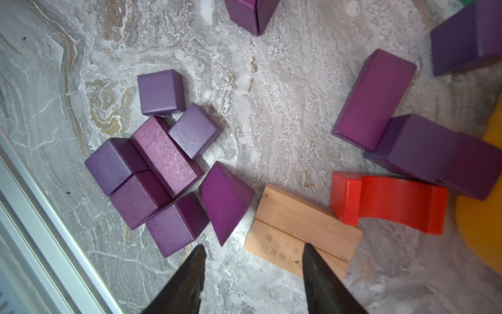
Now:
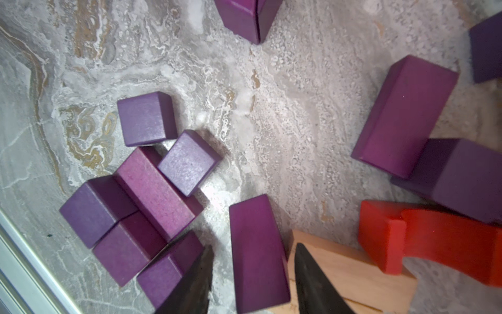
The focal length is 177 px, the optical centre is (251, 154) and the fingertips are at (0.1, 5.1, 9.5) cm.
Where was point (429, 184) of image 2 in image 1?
[388, 151]
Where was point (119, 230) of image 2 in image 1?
[134, 180]
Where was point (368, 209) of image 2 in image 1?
[336, 175]
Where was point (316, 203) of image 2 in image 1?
[300, 172]
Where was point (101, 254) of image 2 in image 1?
[117, 200]
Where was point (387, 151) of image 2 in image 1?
[358, 127]
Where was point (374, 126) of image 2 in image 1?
[348, 106]
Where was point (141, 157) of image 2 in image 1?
[154, 124]
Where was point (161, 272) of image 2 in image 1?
[167, 217]
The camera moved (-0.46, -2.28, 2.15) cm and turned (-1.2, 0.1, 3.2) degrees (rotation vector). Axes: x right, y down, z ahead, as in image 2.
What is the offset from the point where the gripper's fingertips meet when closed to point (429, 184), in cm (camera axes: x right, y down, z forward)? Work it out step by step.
In image 1: (388, 151)
Lens distortion: small
Without the rotation = (388, 151) rotated by (1.2, -0.1, -3.2) degrees = (387, 140)
Shift in y = 140 - 184 = -44 px
Pixels from centre = 140 - 154 = -14 px
Depth = (focal length · move down - pixels from centre · move ahead) / shift = (177 · (-2.28) - (-14) · 2.15) / (-44) = (-403.56 - (-30.1)) / (-44) = -373.46 / (-44) = 8.5 cm
Right of the camera = (x - centre x) · depth / focal length = (429 - 251) · 8.5 / 177 = 8.5 cm
Down from the camera = (y - centre y) · depth / focal length = (184 - 154) · 8.5 / 177 = 1.4 cm
From the fingertips = (right, down, depth) - fingertips = (8.5, 1.4, 8.5) - (0.1, 5.1, 9.5) = (8.4, -3.7, -1.0) cm
Would the fingertips close on that exact spot? no
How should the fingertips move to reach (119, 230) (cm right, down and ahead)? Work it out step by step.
In image 1: (134, 180)
Lens distortion: small
Without the rotation = (134, 180) rotated by (1.2, -0.1, -3.2) degrees = (135, 183)
Shift in y = 183 - 230 = -47 px
Pixels from centre = 183 - 154 = 29 px
Depth = (focal length · move down - pixels from centre · move ahead) / shift = (177 · (-2.28) - 29 · 2.15) / (-47) = (-403.56 - 62.35) / (-47) = -465.91 / (-47) = 9.9 cm
Right of the camera ≈ -7.4 cm
Down from the camera ≈ 4.0 cm
From the fingertips = (right, down, depth) - fingertips = (-7.4, 4.0, 9.9) - (0.1, 5.1, 9.5) = (-7.5, -1.1, 0.4) cm
Would the fingertips close on that exact spot? no
